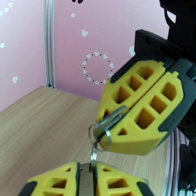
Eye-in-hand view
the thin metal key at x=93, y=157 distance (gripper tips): 1 cm.
